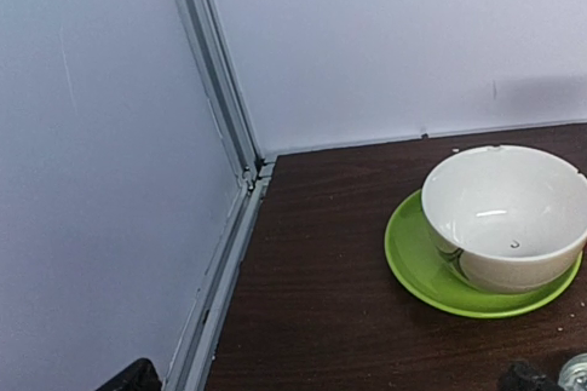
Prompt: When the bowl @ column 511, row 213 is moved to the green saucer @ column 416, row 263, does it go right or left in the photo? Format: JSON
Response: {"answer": "left"}

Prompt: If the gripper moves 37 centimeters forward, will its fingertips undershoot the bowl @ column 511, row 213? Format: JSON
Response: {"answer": false}

